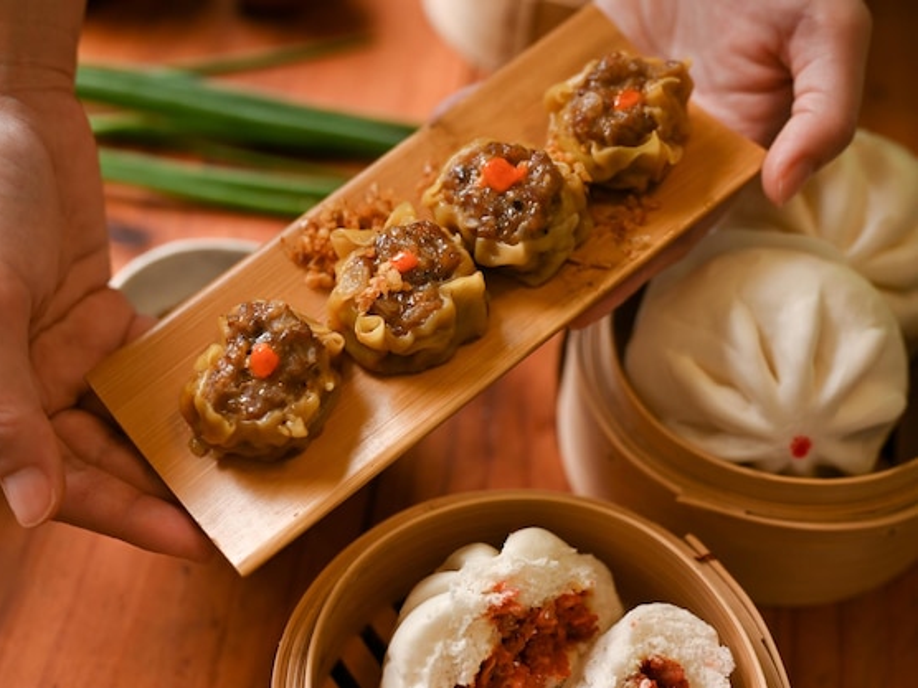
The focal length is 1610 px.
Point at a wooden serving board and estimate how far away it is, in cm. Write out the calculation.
Pixel: (421, 396)
Edges: (169, 485), (694, 109)
Apparent size = √((694 - 169)² + (485 - 109)²) = 646 px
Actual size ≈ 19.5 cm
Depth = focal length · actual size / apparent size = 1610 · 19.5 / 646 = 48.6 cm
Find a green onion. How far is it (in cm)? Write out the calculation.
Pixel: (238, 114)
Edges: (76, 81), (397, 144)
Apparent size = √((397 - 76)² + (144 - 81)²) = 327 px
Actual size ≈ 12.6 cm
Depth = focal length · actual size / apparent size = 1610 · 12.6 / 327 = 62.0 cm
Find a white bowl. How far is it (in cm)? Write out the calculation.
Pixel: (177, 271)
Edges: (123, 292), (253, 241)
Apparent size = √((253 - 123)² + (292 - 241)²) = 140 px
Actual size ≈ 4.8 cm
Depth = focal length · actual size / apparent size = 1610 · 4.8 / 140 = 55.2 cm
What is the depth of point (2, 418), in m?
0.422
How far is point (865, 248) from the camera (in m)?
0.527
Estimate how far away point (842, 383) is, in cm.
48.7
